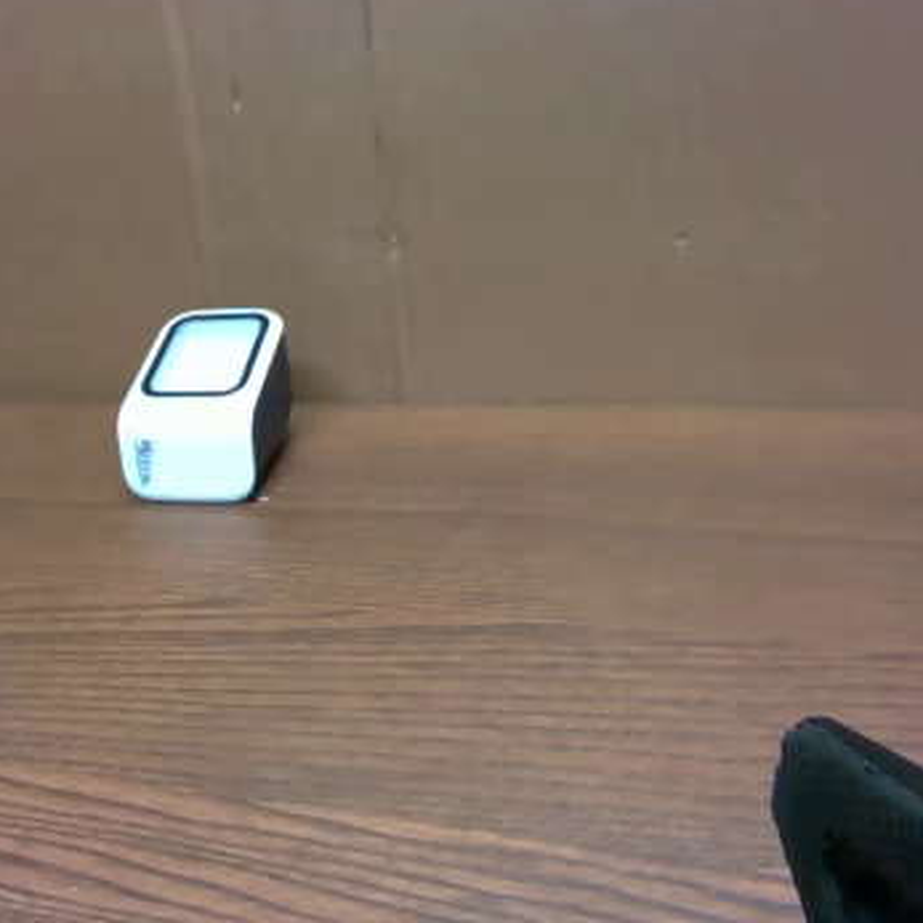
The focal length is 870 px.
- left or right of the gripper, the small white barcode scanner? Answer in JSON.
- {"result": "left"}
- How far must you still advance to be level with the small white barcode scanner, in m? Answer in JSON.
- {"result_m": 0.41}
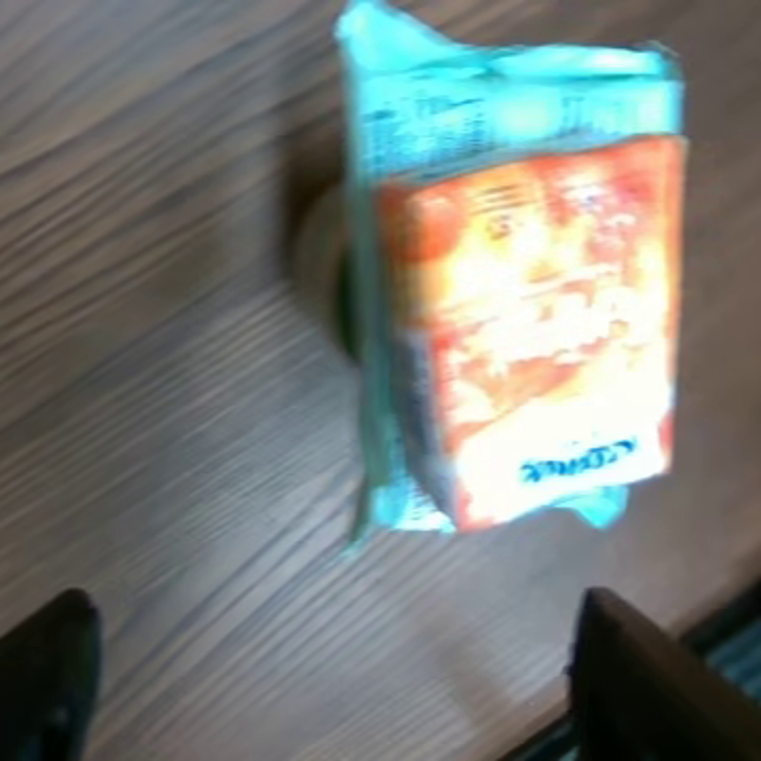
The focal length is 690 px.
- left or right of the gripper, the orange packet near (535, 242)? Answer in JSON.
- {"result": "right"}
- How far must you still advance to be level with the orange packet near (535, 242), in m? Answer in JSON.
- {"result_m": 0.05}
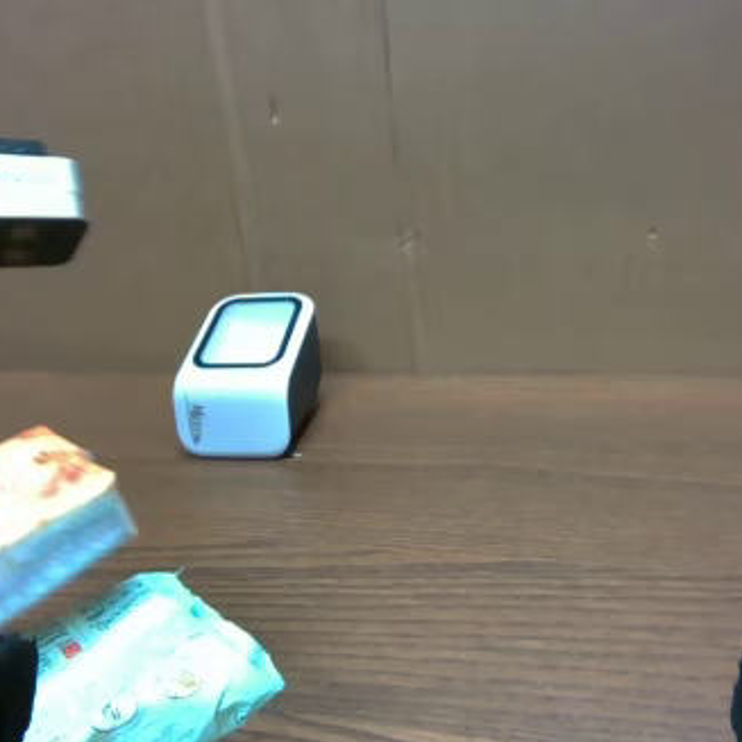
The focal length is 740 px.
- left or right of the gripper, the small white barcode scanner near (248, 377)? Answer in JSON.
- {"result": "left"}
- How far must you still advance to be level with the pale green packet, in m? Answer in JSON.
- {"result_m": 0.09}
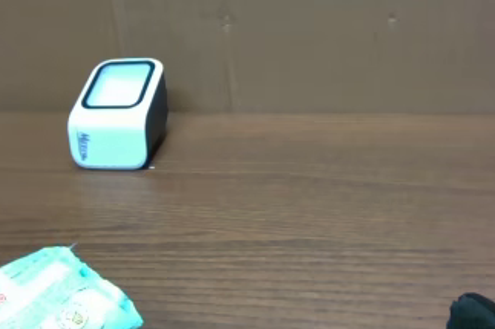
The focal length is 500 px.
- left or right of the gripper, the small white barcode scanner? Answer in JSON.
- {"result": "left"}
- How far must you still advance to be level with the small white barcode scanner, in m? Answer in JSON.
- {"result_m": 0.41}
